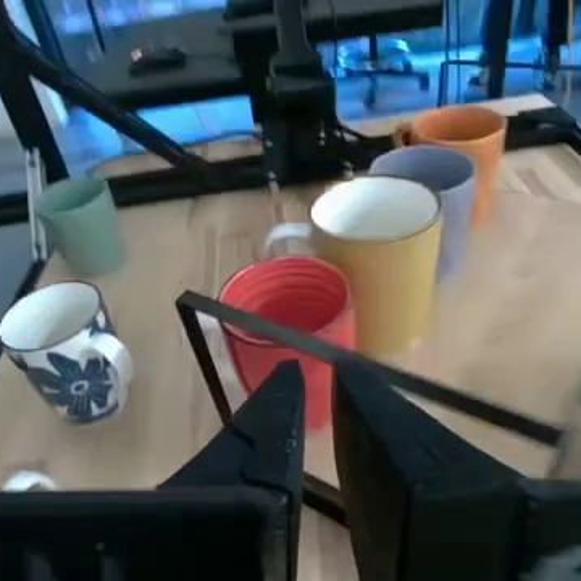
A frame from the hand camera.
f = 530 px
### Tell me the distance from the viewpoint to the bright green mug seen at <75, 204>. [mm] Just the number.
640

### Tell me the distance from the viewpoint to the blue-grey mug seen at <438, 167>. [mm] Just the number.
468

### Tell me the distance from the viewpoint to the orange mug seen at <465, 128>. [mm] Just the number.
530

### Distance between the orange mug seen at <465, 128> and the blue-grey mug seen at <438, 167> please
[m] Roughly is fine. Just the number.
0.10

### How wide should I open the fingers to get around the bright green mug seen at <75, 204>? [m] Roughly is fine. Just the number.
0.08

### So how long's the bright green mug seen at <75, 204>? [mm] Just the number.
119

